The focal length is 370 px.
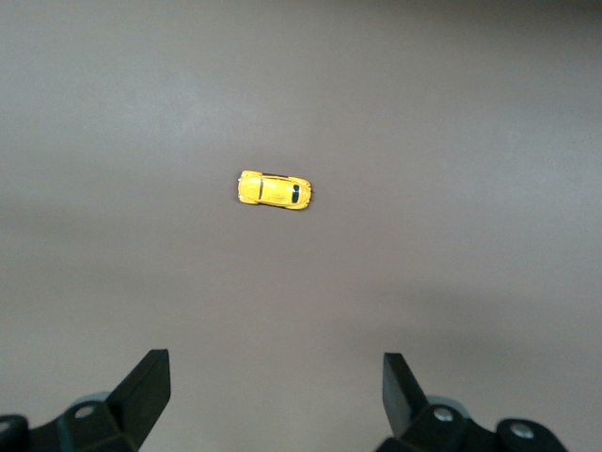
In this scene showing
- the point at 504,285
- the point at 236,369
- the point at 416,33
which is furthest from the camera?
the point at 236,369

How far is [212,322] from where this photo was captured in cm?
57.8

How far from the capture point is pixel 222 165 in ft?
1.798

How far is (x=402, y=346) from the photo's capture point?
568 millimetres

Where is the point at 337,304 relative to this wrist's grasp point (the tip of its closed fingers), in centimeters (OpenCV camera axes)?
(6.3, 6.0, 40.1)

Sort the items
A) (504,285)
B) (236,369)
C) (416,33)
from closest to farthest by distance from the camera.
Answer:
(416,33), (504,285), (236,369)

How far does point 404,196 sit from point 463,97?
163 mm

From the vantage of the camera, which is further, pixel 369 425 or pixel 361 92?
pixel 369 425

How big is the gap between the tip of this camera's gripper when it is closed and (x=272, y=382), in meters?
0.464

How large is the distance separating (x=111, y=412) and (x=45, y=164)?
583mm

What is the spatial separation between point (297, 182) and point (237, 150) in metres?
0.104

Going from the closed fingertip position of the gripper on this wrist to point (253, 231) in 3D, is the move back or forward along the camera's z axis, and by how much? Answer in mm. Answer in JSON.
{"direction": "forward", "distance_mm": 394}

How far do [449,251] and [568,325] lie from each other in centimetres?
21.8

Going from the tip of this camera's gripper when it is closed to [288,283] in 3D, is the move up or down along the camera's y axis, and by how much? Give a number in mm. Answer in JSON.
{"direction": "down", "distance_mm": 28}

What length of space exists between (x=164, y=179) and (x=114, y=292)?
0.200 m

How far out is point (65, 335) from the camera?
592 millimetres

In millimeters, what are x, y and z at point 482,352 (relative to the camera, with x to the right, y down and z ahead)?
(278, 195, 563)

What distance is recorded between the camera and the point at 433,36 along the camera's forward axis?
1.680ft

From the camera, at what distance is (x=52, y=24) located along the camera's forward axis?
53.3 centimetres

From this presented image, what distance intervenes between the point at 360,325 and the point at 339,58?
0.399m

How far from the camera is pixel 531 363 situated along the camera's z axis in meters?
0.561

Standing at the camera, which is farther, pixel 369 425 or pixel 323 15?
pixel 369 425

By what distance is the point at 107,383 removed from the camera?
599 mm

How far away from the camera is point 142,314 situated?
0.582 meters

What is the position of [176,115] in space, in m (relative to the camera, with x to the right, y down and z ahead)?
(-0.190, -0.167, 0.541)

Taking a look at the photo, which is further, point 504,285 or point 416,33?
point 504,285

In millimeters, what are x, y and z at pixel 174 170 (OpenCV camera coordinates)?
(-196, -86, 552)
